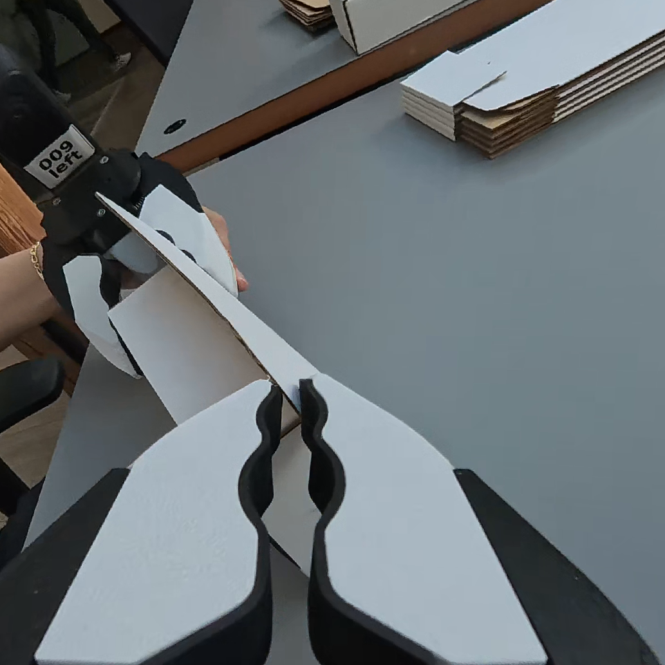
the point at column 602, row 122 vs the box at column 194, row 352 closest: The box at column 194, row 352.
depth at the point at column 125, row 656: 2.2 inches.
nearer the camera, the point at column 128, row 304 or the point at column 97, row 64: The point at column 128, row 304.
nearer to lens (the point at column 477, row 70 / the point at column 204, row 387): The point at column 204, row 387.
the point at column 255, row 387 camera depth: 4.7 inches.
